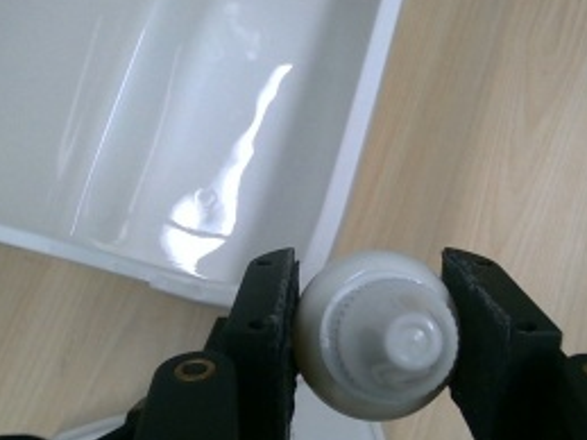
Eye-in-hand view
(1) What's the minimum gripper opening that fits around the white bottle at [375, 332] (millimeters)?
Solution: 28 millimeters.
